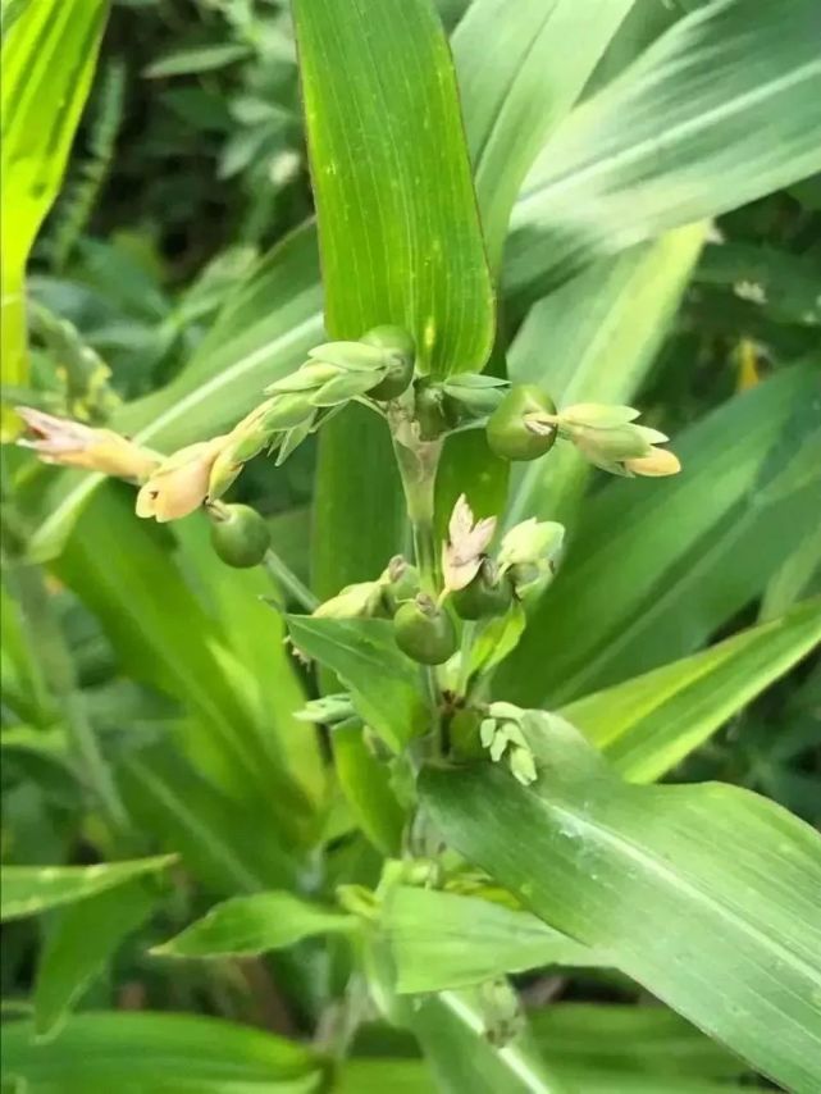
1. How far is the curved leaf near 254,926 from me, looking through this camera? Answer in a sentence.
The camera is 0.288 metres from the curved leaf near 254,926.
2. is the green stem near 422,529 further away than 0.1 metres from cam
Yep.
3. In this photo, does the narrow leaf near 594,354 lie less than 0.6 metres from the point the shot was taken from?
Yep.
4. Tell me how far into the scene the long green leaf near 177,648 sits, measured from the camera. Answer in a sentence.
I'd estimate 0.350 metres.
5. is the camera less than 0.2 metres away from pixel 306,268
Nope.
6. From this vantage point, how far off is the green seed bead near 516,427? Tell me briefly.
Estimated at 0.217 metres.
